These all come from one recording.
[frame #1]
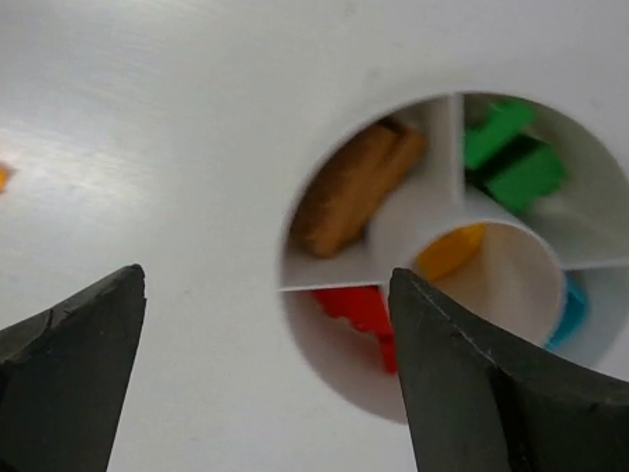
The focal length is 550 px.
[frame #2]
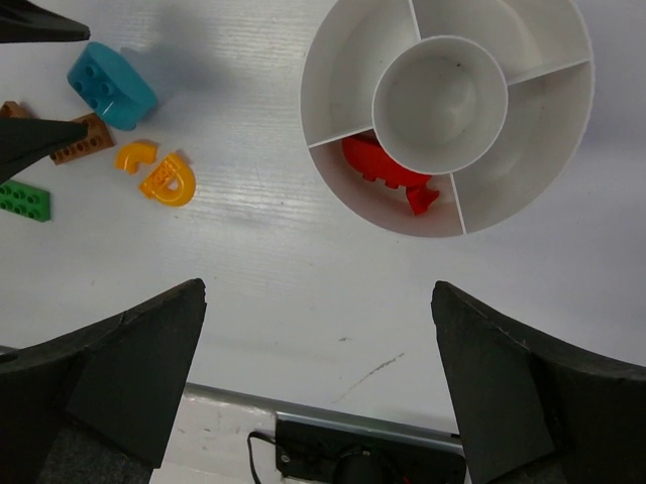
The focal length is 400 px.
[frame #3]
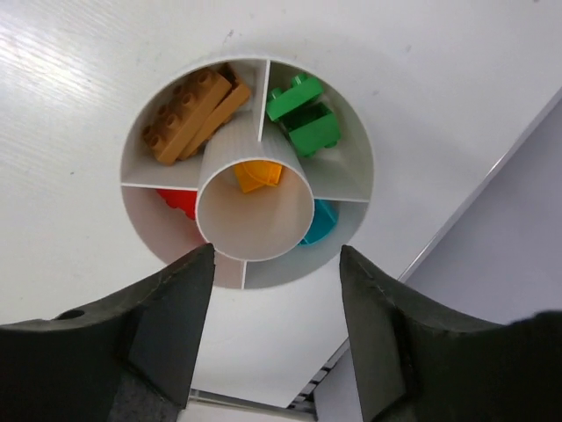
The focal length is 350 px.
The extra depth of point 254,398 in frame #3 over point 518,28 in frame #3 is 0.18 meters.
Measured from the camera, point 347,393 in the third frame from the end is 0.24 meters away.
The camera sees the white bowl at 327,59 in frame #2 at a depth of 0.24 meters.
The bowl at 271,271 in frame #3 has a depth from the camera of 0.25 meters.
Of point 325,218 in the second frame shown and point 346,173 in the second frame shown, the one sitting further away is point 325,218 in the second frame shown.
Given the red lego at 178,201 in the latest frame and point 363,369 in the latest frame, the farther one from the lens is the red lego at 178,201 in the latest frame.
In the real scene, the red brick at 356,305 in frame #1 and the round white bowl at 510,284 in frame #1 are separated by 0.07 meters, point to point.
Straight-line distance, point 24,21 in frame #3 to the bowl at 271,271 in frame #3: 0.23 meters.
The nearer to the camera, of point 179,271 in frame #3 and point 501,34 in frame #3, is point 179,271 in frame #3.
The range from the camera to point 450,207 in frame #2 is 0.26 meters.
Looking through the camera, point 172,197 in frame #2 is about 0.36 meters away.
